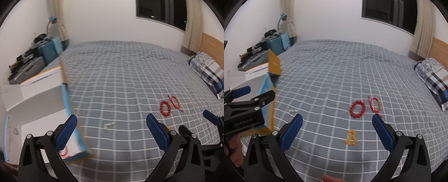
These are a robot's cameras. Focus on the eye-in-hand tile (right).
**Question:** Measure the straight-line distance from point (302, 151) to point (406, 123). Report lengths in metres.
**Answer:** approximately 0.401 metres

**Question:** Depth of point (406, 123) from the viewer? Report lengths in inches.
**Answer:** approximately 10.3 inches

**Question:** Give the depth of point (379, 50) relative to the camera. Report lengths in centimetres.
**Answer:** approximately 86.6 centimetres

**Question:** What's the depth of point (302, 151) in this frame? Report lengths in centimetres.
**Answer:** approximately 19.2 centimetres

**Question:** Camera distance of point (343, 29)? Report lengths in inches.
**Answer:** approximately 35.8 inches

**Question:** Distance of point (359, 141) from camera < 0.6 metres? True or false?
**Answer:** true

